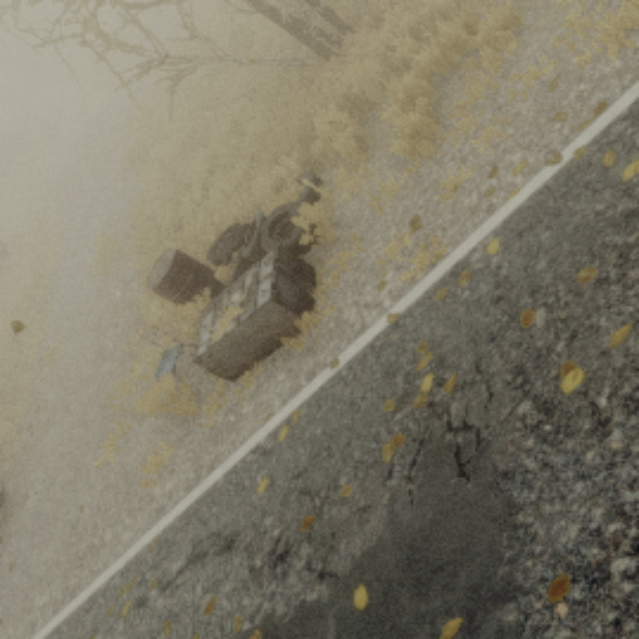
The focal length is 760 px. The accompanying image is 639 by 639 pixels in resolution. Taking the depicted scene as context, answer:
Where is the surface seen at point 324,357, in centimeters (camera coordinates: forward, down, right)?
(687, 34, 6)

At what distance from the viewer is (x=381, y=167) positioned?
789cm

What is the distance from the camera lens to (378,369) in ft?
19.3

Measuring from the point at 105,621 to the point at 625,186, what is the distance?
6.00m

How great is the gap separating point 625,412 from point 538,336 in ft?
2.98

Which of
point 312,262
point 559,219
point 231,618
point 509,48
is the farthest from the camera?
point 312,262

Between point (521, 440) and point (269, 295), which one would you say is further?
point (269, 295)

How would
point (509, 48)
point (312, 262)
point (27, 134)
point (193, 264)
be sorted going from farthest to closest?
point (27, 134) → point (193, 264) → point (312, 262) → point (509, 48)

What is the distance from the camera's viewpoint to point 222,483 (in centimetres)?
694

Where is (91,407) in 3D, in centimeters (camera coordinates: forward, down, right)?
(1150, 130, -337)

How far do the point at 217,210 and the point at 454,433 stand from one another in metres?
6.33

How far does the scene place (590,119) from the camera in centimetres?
543

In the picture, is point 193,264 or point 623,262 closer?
point 623,262

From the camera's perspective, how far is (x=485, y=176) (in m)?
6.35

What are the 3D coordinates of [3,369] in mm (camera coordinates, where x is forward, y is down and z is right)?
(16555, 1046, -6695)

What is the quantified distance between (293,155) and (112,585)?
5241 mm

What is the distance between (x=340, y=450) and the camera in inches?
225

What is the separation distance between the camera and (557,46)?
644cm

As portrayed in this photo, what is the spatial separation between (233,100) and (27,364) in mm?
7382

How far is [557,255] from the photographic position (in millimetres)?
4922

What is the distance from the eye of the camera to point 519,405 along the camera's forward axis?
4511mm

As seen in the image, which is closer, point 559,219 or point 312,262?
point 559,219

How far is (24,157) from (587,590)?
33.1m
